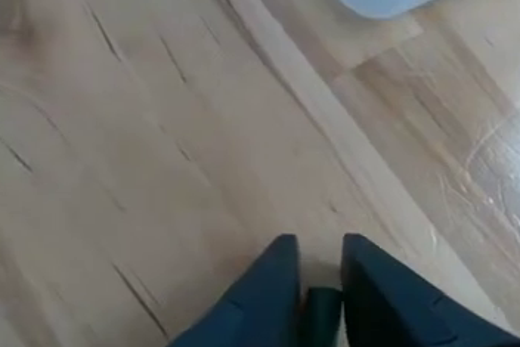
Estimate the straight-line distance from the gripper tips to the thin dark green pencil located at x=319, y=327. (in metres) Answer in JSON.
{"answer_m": 0.016}
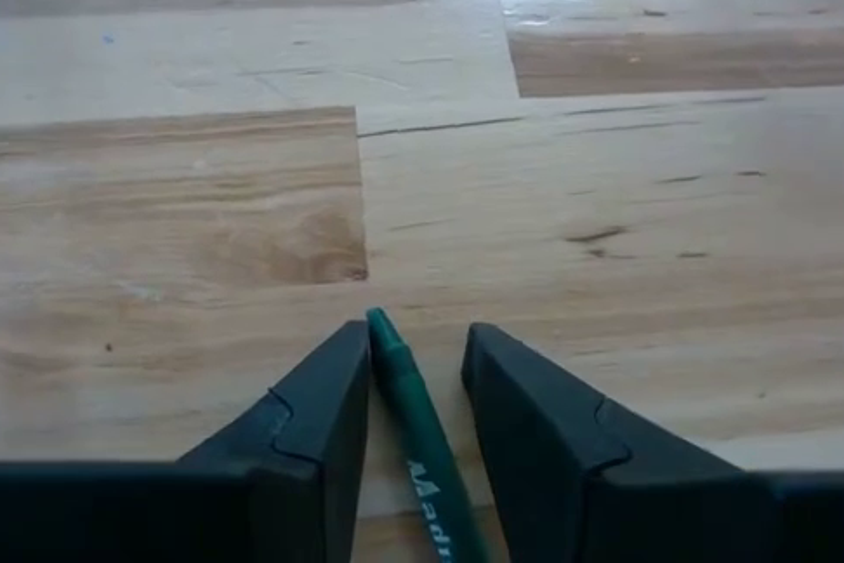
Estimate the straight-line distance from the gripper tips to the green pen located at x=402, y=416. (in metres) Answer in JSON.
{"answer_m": 0.022}
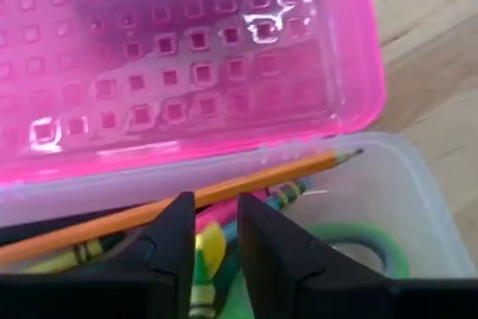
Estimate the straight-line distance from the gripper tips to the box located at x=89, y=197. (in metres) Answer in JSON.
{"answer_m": 0.068}
